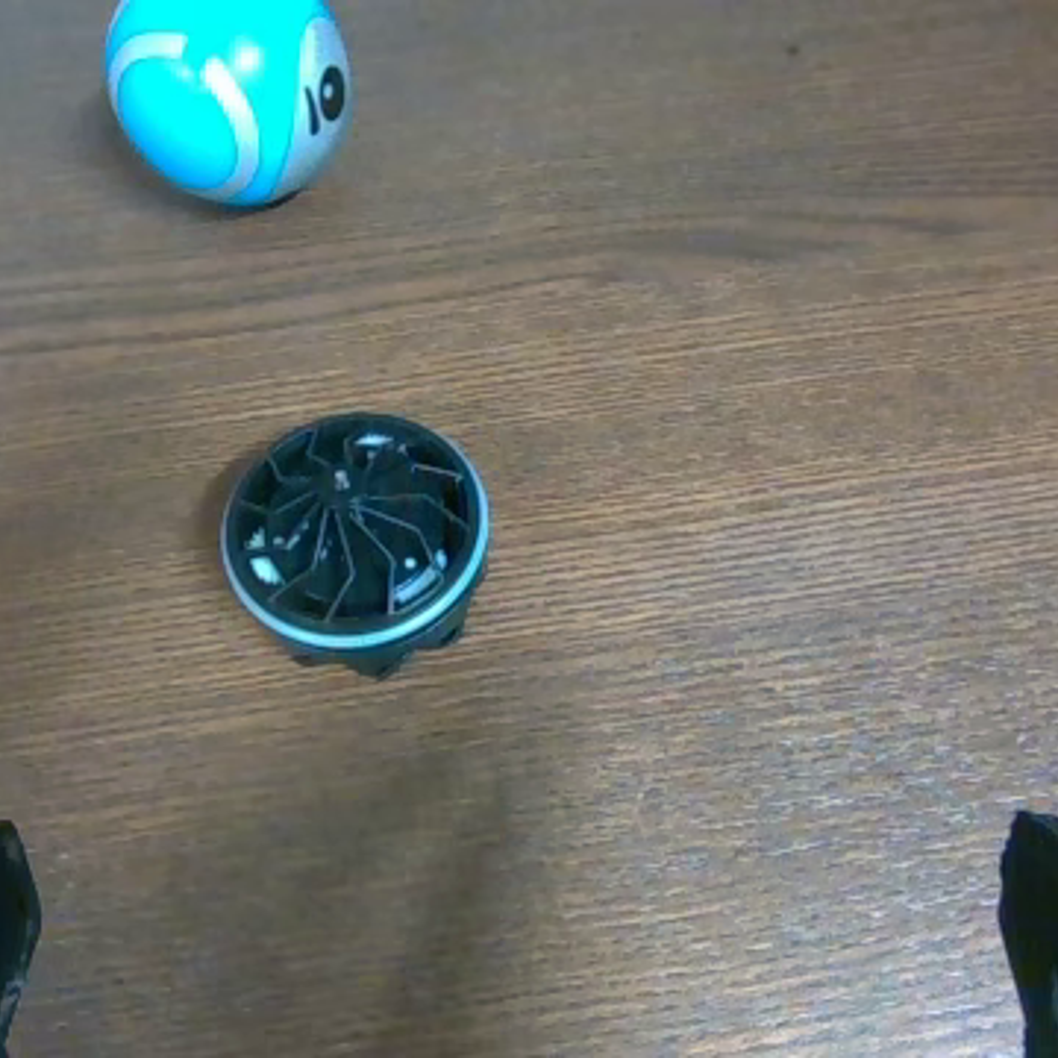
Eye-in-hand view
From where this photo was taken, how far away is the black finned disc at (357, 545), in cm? 18.4 cm
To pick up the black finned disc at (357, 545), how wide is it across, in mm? 53 mm
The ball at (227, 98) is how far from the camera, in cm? 22.2 cm
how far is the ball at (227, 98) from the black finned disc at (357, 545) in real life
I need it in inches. 4.6 in
